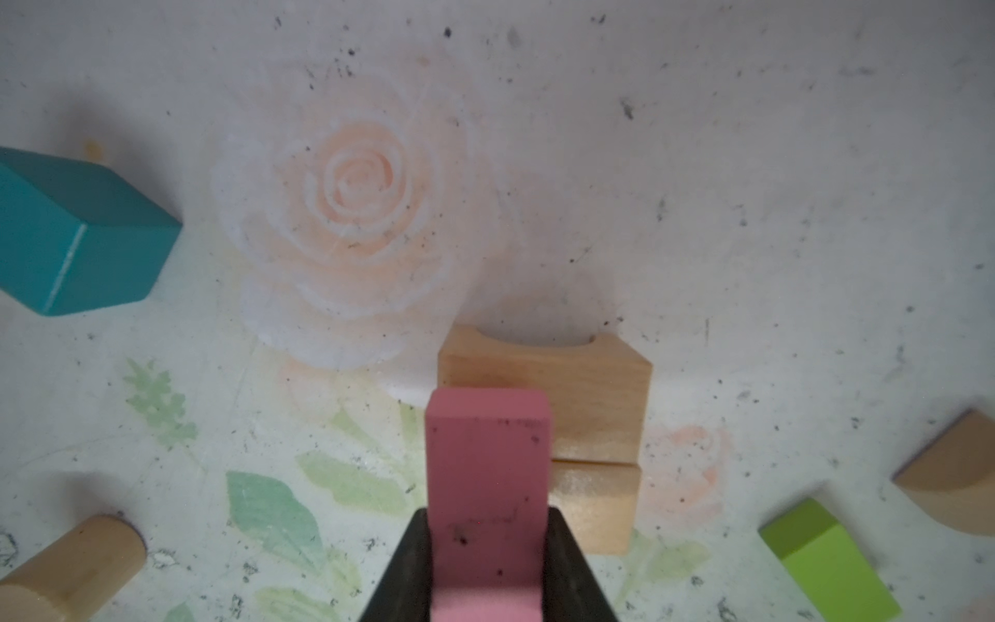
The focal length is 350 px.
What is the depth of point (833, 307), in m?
0.119
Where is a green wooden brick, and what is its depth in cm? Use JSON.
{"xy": [820, 555], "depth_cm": 12.8}
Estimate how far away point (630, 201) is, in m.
0.113
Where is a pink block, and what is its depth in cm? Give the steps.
Pixel: (485, 426)
Endpoints: (428, 505), (547, 505)
Size in the image = 547 - 428 = 119 px
Actual size ~ 2.8 cm
Distance from the camera = focal length * actual size / size in the image = 350 * 2.8 / 119 = 8.2 cm
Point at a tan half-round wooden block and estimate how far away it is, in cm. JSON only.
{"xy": [592, 379], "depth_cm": 9.6}
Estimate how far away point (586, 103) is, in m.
0.107
